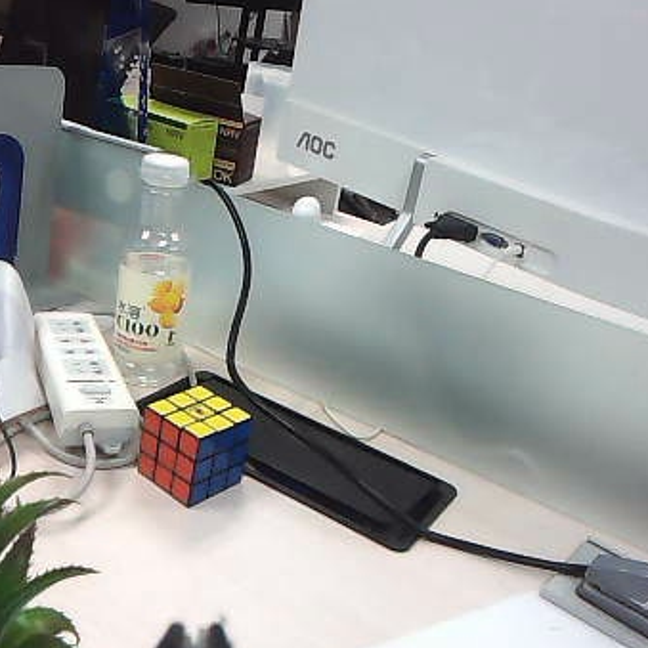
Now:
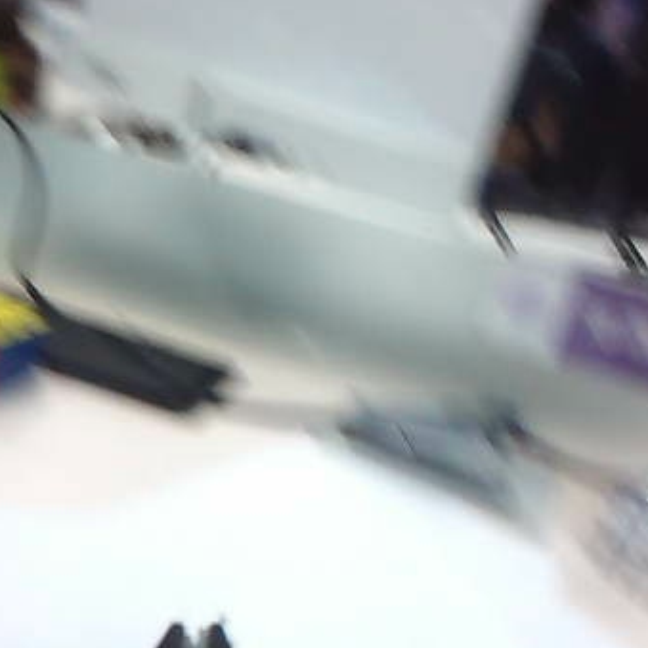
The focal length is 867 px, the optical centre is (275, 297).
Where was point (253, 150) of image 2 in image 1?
[479, 242]
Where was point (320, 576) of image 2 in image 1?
out of view
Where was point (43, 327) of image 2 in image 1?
[250, 429]
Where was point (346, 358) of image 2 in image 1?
[579, 493]
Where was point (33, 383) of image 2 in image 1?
[239, 493]
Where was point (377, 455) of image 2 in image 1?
[619, 625]
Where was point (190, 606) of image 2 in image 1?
out of view
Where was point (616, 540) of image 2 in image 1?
out of view
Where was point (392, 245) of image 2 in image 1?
out of view
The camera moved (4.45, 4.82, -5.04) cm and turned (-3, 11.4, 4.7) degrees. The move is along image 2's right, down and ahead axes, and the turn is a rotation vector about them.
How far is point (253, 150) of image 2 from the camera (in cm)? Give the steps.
Match in image 1: (479, 242)
Lens distortion: small
With the camera's turn undone = (479, 242) rotated by (3, -11.4, -4.7) degrees = (297, 189)
Shift in x = 297 - 253 = 44 px
Pixels from centre = 297 - 275 = 22 px
Depth = (focal length * move right - pixels from centre * move ahead) / shift = (867 * 4.45 - 22 * (-5.04)) / 44 = (3858.15 - (-110.88)) / 44 = 3969.03 / 44 = 90.2 cm
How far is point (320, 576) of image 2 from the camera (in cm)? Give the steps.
Match in image 1: out of view, so can't triangulate
Estimated depth: about 53.5 cm
